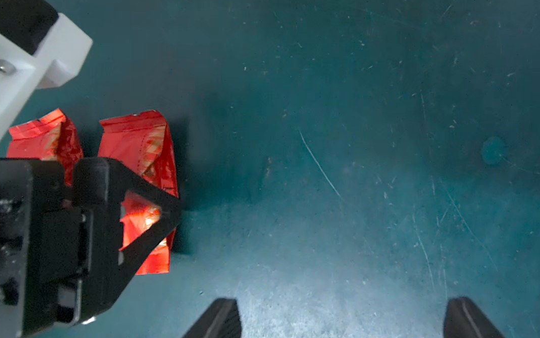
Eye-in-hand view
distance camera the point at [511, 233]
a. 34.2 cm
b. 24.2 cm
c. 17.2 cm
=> c.
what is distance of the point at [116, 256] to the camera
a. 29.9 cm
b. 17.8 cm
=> b.
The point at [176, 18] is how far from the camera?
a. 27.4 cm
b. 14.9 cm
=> a.
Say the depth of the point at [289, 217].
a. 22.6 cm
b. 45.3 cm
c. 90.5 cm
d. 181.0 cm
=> a.
